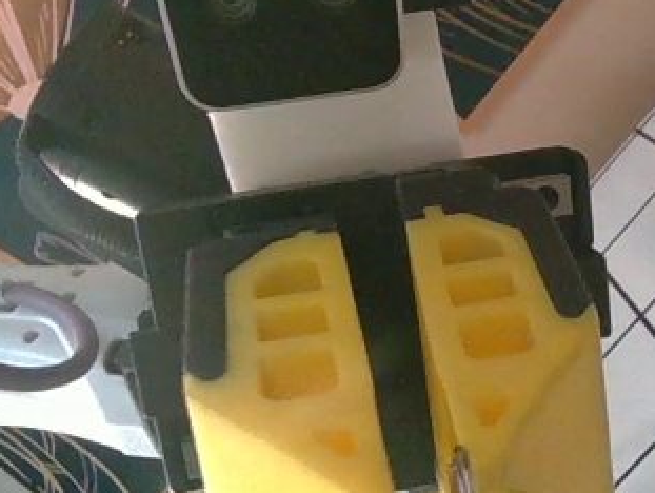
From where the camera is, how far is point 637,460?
452 millimetres

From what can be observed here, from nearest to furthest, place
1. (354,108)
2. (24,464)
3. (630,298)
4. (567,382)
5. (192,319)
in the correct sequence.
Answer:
(567,382) → (192,319) → (354,108) → (630,298) → (24,464)

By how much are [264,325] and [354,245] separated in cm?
4.1

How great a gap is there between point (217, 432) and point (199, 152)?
133mm

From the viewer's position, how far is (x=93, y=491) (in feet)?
2.89

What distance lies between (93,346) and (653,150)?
0.49 metres

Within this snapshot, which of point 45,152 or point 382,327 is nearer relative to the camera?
point 382,327

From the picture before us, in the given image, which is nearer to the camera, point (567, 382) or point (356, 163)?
point (567, 382)

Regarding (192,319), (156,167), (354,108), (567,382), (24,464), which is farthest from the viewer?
(24,464)

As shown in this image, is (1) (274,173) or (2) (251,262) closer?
(2) (251,262)

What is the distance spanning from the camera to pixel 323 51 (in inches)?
6.37

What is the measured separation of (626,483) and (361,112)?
358 mm

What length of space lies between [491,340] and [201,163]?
0.438 ft

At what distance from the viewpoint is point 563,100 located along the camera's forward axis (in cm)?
73.7

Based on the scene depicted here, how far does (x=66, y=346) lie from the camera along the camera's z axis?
318 millimetres

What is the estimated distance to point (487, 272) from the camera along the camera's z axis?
5.23 inches

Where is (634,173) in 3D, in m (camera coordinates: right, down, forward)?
(0.249, -0.059, 0.647)

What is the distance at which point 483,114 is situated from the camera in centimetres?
74.5

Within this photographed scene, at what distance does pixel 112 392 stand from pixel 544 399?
0.731ft

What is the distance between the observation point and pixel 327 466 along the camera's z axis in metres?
0.11

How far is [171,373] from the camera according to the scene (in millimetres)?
173

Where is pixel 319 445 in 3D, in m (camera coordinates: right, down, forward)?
(-0.001, 0.026, 0.109)

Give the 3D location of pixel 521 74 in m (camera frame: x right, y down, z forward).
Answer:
(0.174, -0.155, 0.731)
